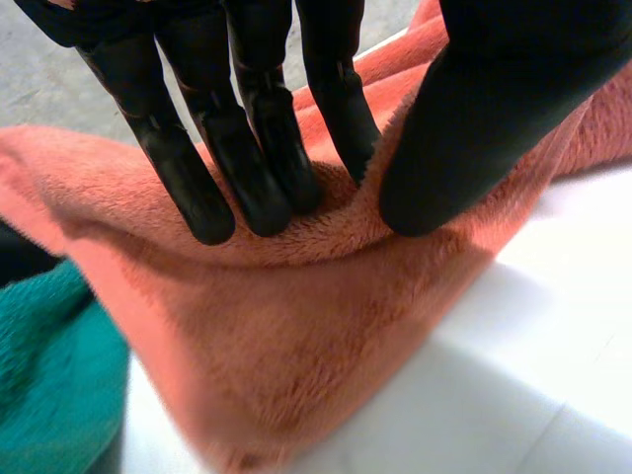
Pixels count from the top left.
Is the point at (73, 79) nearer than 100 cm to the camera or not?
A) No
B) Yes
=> B)
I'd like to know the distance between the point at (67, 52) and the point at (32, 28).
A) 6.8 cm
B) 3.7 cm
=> B)
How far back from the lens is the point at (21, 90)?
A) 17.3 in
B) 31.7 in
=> A)
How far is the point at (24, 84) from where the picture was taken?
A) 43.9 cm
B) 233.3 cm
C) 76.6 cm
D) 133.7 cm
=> A)
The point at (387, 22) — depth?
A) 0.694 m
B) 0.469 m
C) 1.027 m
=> A)
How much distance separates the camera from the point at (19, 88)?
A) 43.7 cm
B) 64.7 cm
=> A)
